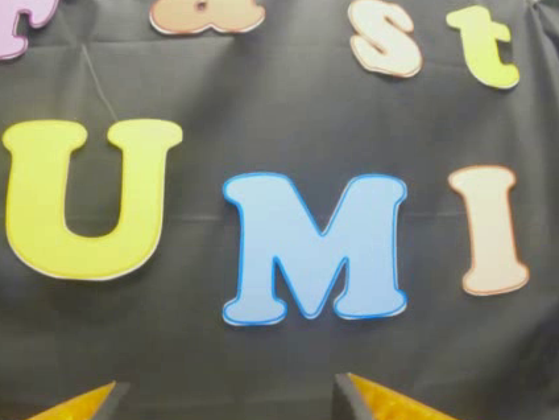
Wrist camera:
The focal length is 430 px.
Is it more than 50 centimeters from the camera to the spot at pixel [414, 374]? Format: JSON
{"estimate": true}
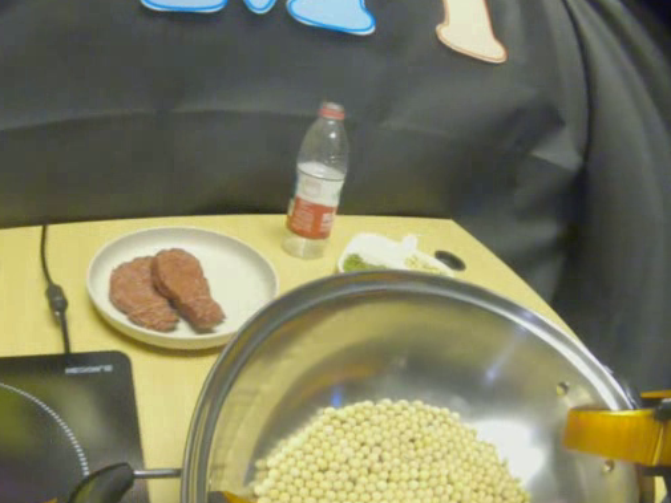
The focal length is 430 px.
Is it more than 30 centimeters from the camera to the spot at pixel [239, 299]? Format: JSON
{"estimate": true}
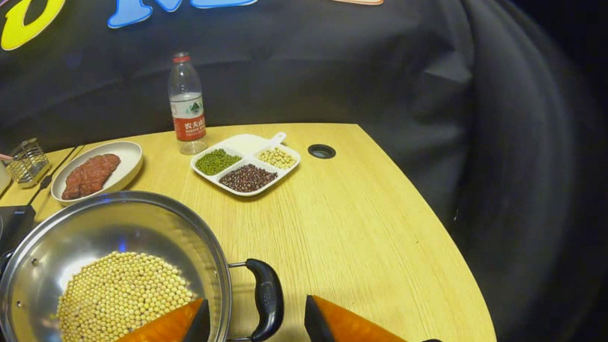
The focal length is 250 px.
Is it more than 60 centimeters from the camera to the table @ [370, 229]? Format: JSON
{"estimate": false}
